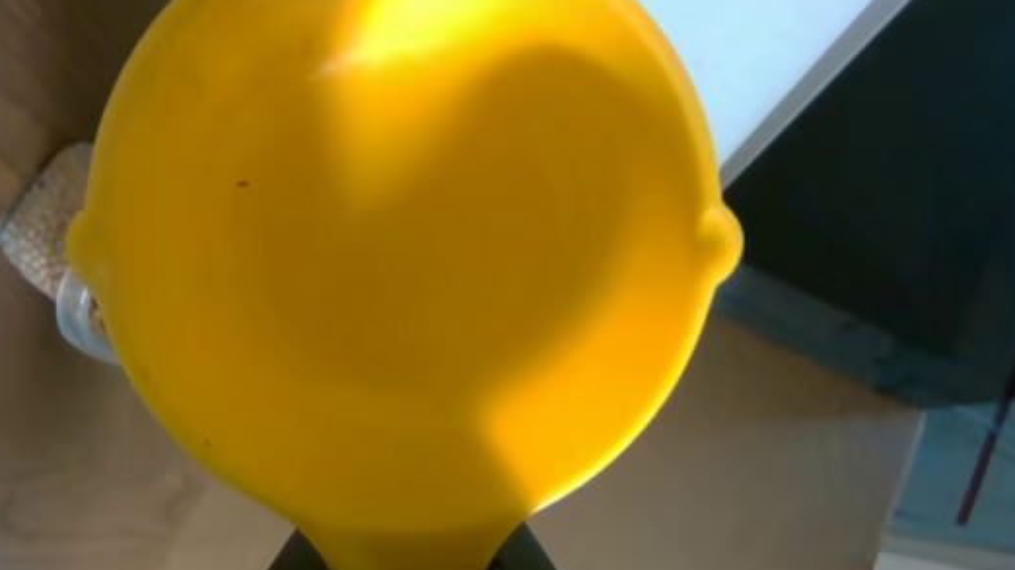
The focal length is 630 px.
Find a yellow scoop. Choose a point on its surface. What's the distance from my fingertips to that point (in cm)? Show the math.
Where the fingertips would meet: at (412, 535), depth ≈ 9.5 cm
Yellow scoop: at (407, 240), depth ≈ 8.9 cm
Forward = object depth - fingertip depth = 8.9 - 9.5 = -0.6 cm
Right of the fingertips ≈ -0.1 cm
Down from the fingertips ≈ -4.4 cm
Straight-line distance = sqrt(forward^2 + right^2 + down^2) = sqrt((-0.6)^2 + (-0.1)^2 + (-4.4)^2) = 4.4 cm
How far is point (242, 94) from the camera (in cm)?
8.1
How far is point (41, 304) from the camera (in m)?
0.395
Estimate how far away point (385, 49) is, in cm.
8.3
